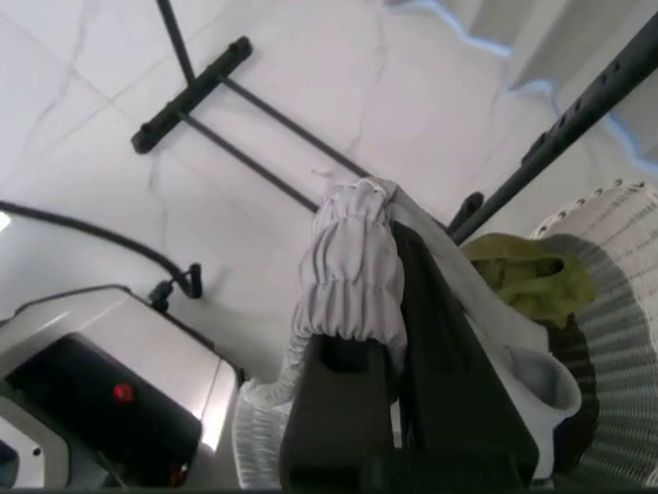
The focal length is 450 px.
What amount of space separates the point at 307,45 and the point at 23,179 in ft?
2.53

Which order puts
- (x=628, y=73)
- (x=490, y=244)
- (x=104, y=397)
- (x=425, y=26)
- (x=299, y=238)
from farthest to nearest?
(x=425, y=26)
(x=299, y=238)
(x=104, y=397)
(x=490, y=244)
(x=628, y=73)

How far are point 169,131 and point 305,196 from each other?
37.5cm

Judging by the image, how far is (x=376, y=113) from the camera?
1138 millimetres

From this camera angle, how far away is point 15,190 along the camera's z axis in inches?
40.33

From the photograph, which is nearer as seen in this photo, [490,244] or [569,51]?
[490,244]

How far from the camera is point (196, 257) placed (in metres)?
1.00

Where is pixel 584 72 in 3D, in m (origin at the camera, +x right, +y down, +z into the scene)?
(0.618, -0.423, 1.045)

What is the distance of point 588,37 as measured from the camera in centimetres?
98.7

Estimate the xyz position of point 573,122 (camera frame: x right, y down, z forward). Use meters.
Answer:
(0.275, -0.139, 0.487)

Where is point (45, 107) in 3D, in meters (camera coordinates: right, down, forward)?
(-0.694, -0.341, 1.094)

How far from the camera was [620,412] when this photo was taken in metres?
0.69

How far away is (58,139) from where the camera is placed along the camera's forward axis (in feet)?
3.51

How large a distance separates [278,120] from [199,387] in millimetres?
682

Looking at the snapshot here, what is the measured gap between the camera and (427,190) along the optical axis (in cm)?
107.8

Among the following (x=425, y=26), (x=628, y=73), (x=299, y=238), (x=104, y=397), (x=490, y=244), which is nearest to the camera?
(x=628, y=73)

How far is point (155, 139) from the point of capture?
1067 mm

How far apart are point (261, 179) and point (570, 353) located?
758 mm

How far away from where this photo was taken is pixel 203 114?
3.645 feet

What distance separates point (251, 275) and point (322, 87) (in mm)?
529

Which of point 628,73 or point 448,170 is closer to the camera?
point 628,73

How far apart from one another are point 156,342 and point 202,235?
35.1 cm

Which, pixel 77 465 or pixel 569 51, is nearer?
pixel 77 465
